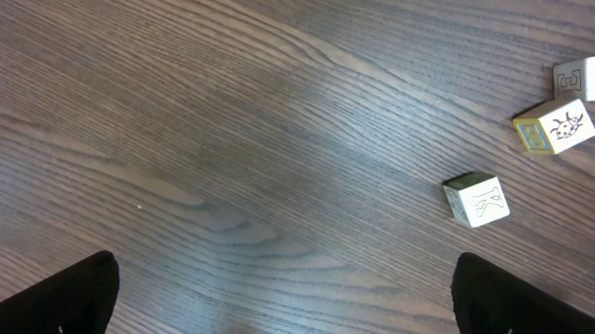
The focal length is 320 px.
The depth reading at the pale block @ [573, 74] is 231 mm.
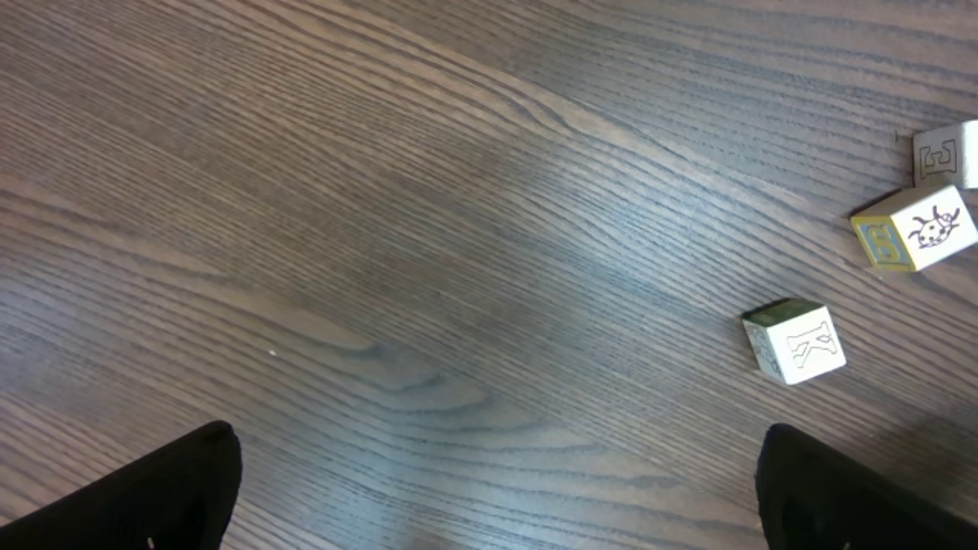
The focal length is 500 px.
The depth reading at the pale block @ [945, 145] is 231 mm.
